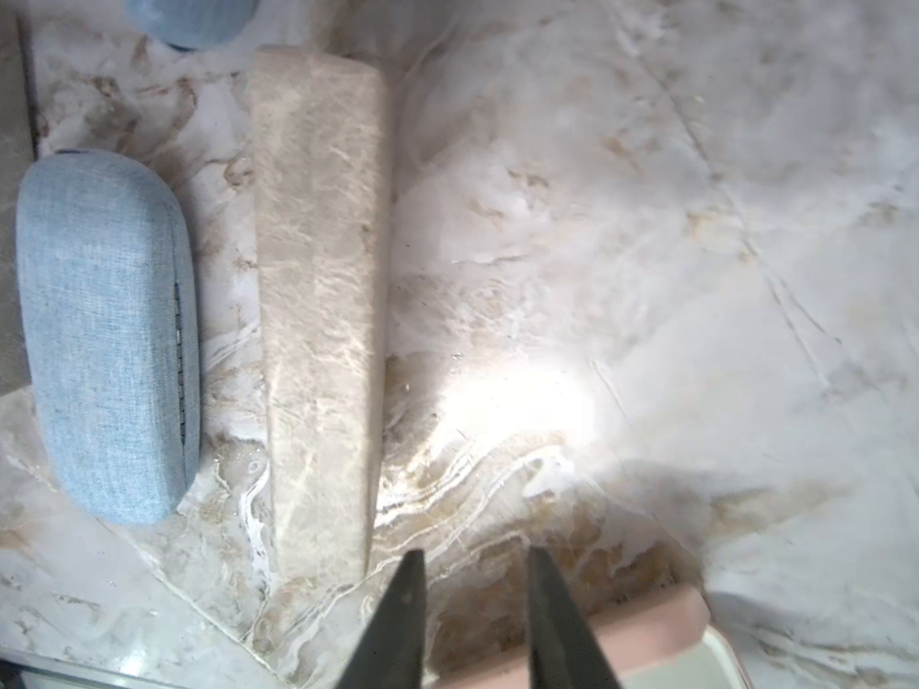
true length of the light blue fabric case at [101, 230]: 0.154 m
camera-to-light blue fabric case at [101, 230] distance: 0.161 m
